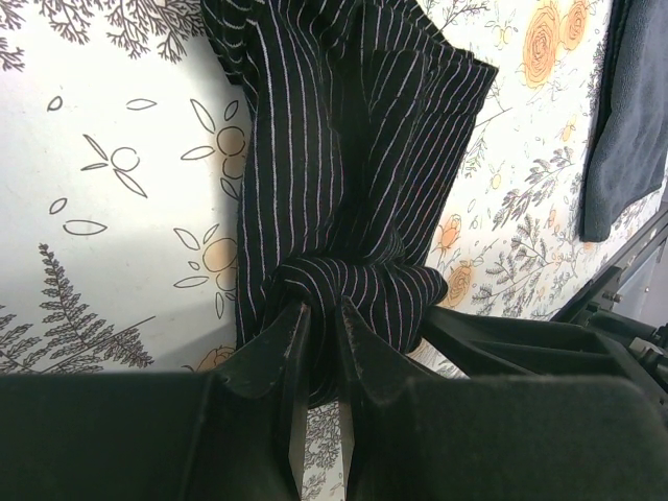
Drag the fabric at (624, 171) horizontally toward the nearest side edge of the frame. Which of its sides is at the front, right or left? right
In normalised coordinates running from -1 at the right edge to +1 at the left edge, is the fern-print table cover at (123, 140)'s horizontal coordinate negative or positive? positive
If this photo were cropped to just its right half, would most of the fern-print table cover at (123, 140) survive the crop? no
